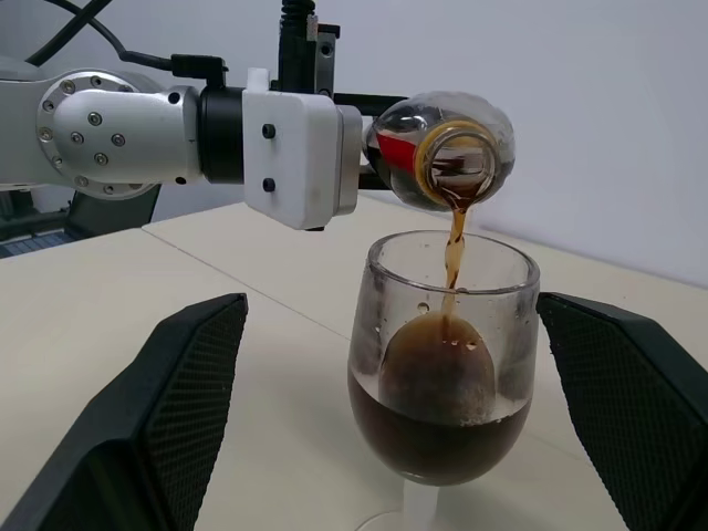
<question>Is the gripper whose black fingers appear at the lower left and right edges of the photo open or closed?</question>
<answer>Open</answer>
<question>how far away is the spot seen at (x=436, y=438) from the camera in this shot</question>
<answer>15 centimeters</answer>
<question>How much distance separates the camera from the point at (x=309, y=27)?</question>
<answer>16 centimeters</answer>
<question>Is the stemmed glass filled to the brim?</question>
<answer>No</answer>
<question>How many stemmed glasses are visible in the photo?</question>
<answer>One</answer>
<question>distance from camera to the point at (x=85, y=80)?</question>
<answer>18 centimeters</answer>
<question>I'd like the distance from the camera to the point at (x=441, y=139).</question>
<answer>15 centimeters</answer>
